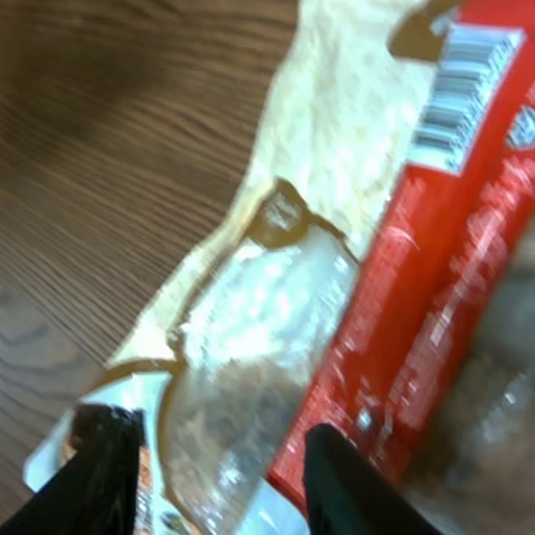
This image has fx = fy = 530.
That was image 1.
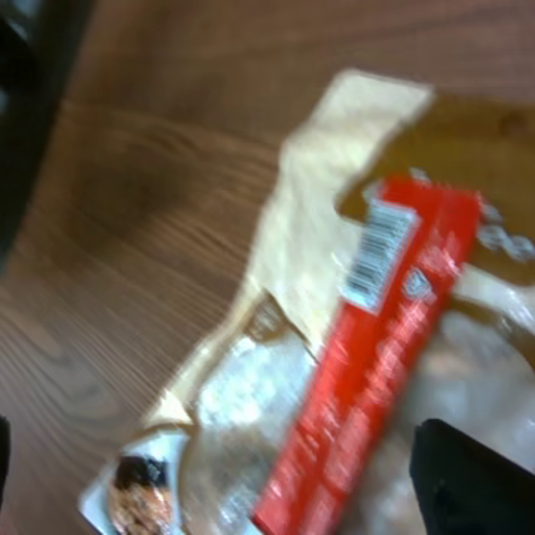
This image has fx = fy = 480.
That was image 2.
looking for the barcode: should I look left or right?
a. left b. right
b
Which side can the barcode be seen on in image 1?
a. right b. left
a
